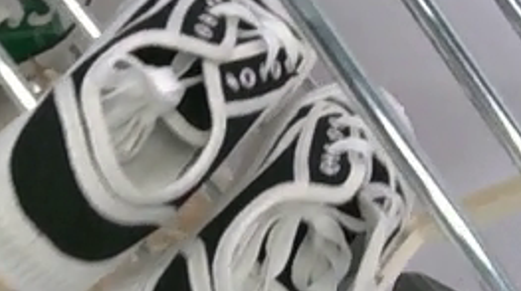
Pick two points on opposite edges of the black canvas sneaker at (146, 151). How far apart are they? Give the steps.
Actual size ≈ 6.7 cm
Opposite edges: (75, 67), (186, 199)
Size in the image = sqrt((186 - 75)^2 + (199 - 67)^2) = 172 px
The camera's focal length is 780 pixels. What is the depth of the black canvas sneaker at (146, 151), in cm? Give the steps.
Depth = focal length * actual size / size in the image = 780 * 6.7 / 172 = 30.4 cm
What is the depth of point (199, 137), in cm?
31.8
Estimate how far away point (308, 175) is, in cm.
33.3
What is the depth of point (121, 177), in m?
0.283
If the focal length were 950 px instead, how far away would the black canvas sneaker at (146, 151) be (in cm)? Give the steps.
Depth = focal length * actual size / size in the image = 950 * 6.7 / 172 = 37.0 cm
